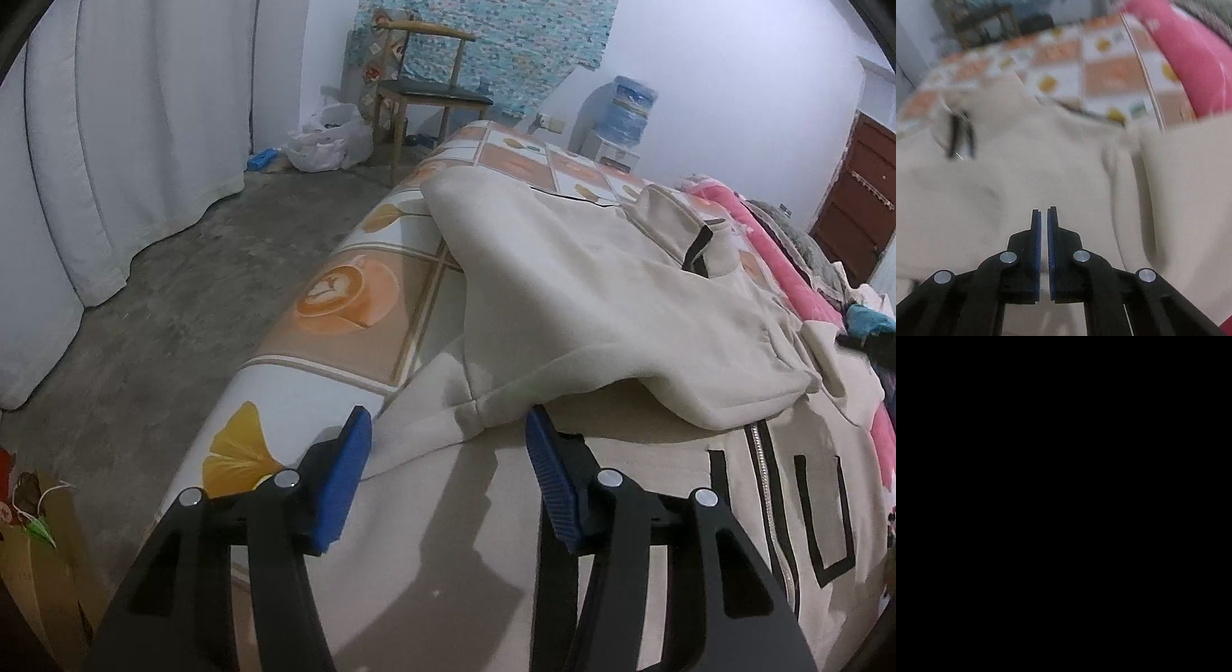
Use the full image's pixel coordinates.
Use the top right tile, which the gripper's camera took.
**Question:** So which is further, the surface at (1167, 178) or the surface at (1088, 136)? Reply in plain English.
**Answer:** The farther one is the surface at (1088, 136).

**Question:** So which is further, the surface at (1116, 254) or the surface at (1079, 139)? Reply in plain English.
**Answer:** The farther one is the surface at (1079, 139).

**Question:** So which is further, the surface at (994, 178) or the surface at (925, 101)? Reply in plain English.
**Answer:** The farther one is the surface at (925, 101).

